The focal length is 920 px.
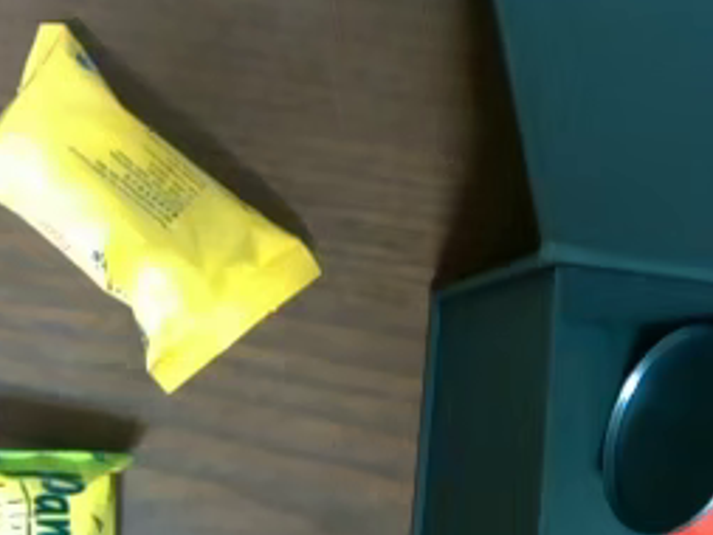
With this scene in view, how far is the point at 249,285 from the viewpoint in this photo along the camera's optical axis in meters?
0.290

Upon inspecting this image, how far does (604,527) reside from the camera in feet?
1.108

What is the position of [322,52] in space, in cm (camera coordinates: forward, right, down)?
(33.3, -1.3, -7.7)

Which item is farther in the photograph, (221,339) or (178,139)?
(178,139)

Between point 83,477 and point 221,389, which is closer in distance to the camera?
point 83,477

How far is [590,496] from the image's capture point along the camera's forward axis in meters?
0.338

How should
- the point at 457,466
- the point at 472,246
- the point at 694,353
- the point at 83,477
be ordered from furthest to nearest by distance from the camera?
the point at 472,246 > the point at 694,353 > the point at 457,466 > the point at 83,477

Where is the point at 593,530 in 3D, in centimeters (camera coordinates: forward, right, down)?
(33.6, 7.9, 9.1)

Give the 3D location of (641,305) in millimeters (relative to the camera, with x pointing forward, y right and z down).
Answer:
(306, 85, 12)

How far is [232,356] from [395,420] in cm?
6.1

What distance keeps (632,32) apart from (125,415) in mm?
207

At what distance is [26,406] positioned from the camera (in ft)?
0.946

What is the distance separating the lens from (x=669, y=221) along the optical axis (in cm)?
27.5

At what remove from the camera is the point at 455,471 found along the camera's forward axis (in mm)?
300

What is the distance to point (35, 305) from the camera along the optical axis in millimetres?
293

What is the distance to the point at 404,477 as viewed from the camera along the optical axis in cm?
32.2

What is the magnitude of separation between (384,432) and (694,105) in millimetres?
141

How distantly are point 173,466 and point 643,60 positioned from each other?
199 millimetres

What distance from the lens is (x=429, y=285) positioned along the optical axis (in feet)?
1.093

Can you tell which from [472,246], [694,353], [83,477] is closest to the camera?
[83,477]

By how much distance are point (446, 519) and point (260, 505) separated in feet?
0.196

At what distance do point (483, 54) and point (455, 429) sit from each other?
13.8cm

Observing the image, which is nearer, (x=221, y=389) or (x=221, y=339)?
(x=221, y=339)
